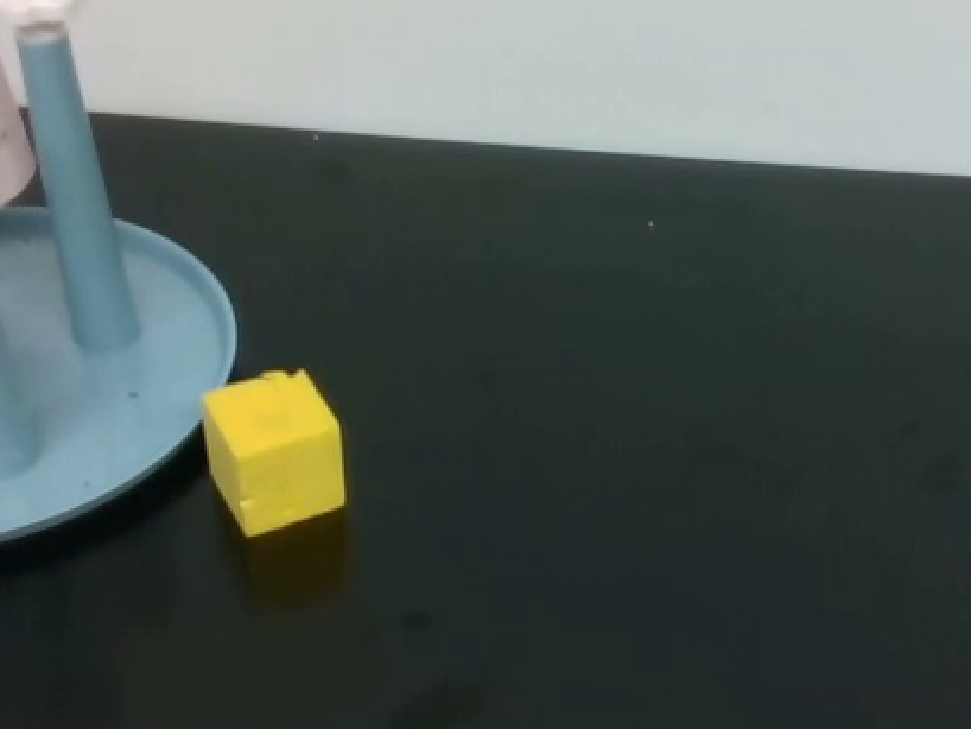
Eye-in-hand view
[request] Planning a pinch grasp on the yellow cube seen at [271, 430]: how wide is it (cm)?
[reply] My estimate is 4.4 cm.
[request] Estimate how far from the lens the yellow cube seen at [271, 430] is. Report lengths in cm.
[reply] Depth: 44.0 cm.
